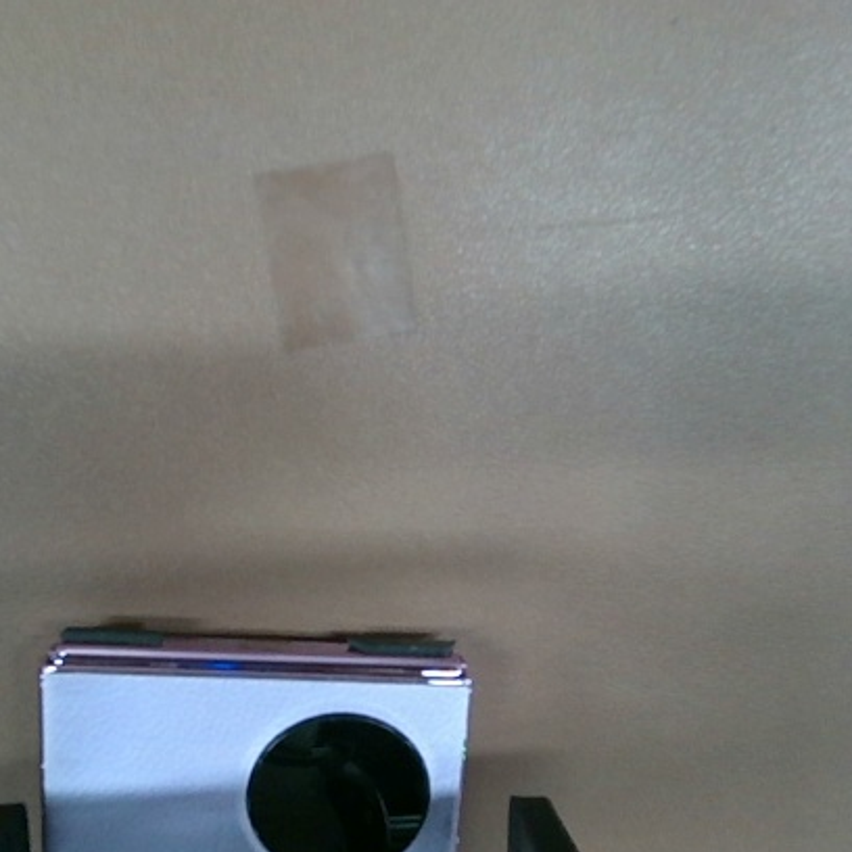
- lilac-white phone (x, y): (257, 836)
